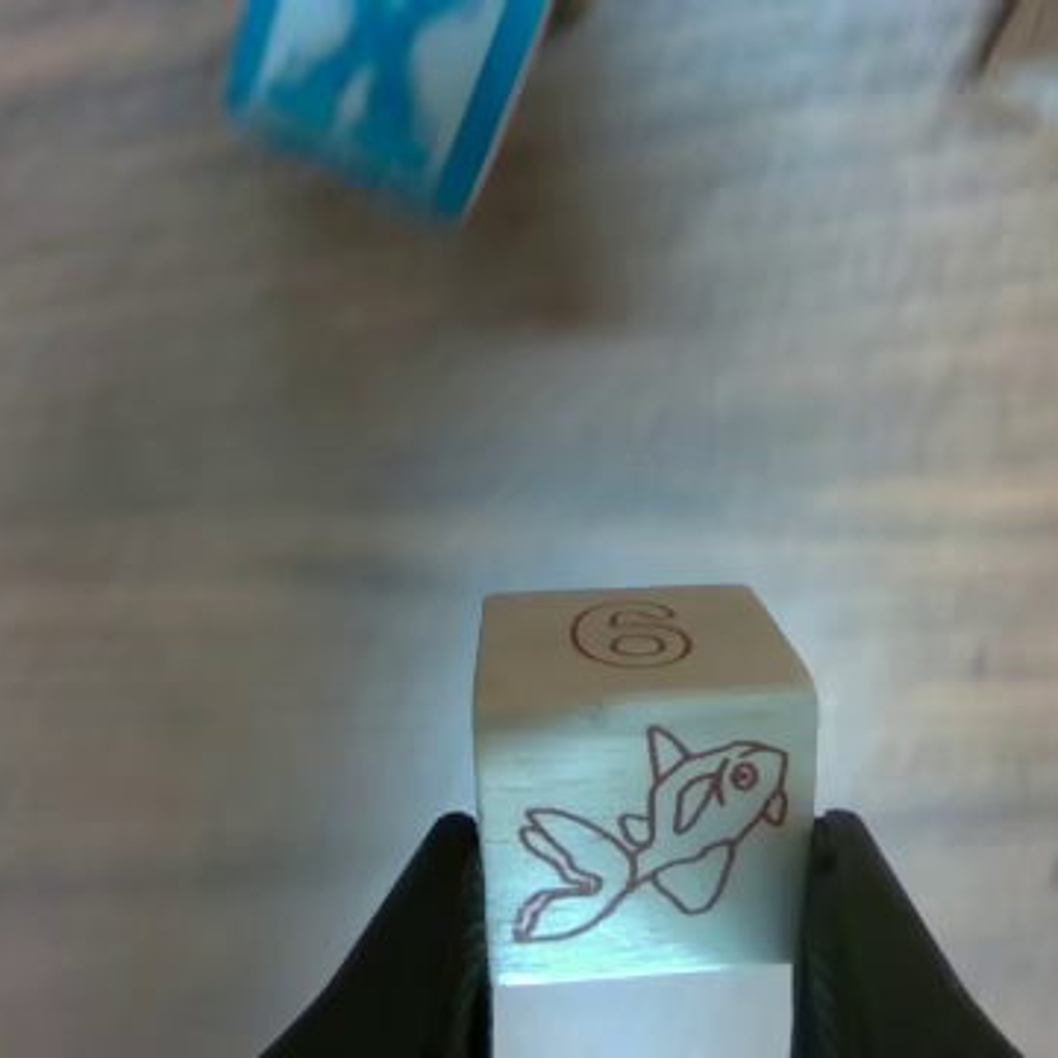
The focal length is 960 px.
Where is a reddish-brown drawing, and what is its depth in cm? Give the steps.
Position in the image: (715, 794)
Edge pixels: (526, 848), (786, 800)
Size in pixels = sqrt((786 - 526)^2 + (848 - 800)^2) = 264 px
Actual size: about 2.4 cm
Depth = focal length * actual size / size in pixels = 960 * 2.4 / 264 = 8.7 cm
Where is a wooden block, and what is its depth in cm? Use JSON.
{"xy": [642, 686], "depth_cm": 8.6}
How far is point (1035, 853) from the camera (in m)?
0.206
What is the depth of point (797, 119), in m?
0.138
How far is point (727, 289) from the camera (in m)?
0.149
